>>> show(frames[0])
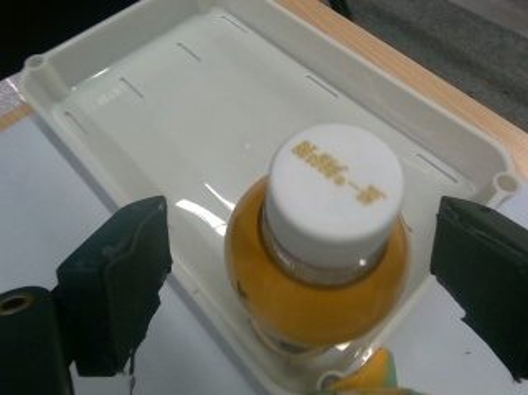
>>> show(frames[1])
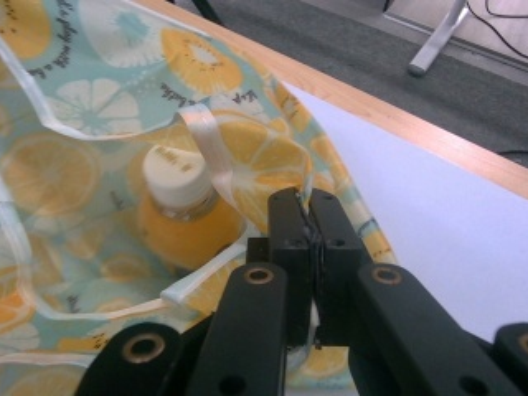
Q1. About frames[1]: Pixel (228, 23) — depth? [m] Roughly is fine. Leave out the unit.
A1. 1.52

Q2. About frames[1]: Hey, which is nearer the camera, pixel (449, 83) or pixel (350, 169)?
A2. pixel (350, 169)

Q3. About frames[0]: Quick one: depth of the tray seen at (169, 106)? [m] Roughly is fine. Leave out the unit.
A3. 0.31

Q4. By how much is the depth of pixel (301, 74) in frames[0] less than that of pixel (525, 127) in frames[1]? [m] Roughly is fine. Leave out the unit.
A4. 0.93

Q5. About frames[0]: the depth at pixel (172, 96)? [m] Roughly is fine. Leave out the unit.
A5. 0.31

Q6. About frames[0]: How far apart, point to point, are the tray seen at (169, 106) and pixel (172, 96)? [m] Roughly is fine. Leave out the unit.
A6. 0.01

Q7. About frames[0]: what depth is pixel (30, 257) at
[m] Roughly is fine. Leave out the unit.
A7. 0.25

